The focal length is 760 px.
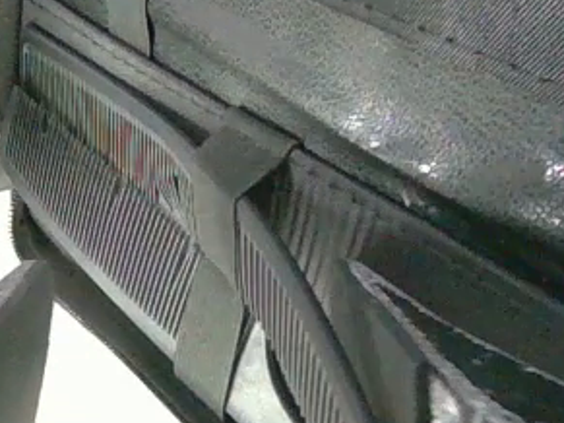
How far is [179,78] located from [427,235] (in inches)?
2.85

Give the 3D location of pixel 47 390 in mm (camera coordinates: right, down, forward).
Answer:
(-89, 68, 284)

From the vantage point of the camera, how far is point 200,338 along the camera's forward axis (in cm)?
18.6

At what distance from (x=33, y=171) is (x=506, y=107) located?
6.07 inches

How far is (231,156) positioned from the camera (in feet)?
0.54

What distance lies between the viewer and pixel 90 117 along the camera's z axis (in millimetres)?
204

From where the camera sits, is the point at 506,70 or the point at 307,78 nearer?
the point at 506,70

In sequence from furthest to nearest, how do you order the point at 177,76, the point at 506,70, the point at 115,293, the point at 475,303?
the point at 115,293 → the point at 177,76 → the point at 475,303 → the point at 506,70

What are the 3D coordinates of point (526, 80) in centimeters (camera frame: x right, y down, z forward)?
(3.5, -1.9, 11.2)

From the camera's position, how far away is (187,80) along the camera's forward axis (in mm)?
176

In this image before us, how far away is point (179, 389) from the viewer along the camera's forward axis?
7.85 inches

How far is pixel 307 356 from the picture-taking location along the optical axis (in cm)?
14.3

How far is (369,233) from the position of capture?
146 millimetres

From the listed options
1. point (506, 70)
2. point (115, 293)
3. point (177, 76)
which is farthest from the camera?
point (115, 293)

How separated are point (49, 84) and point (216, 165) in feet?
0.25

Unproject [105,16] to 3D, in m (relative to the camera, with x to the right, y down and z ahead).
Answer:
(-0.046, -0.051, 0.192)

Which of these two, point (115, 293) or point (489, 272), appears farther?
point (115, 293)

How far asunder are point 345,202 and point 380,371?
0.04 meters

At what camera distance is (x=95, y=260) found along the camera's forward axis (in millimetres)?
213

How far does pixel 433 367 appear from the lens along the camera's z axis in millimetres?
98

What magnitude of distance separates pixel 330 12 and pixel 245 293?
65 millimetres

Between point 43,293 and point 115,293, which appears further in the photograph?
point 115,293
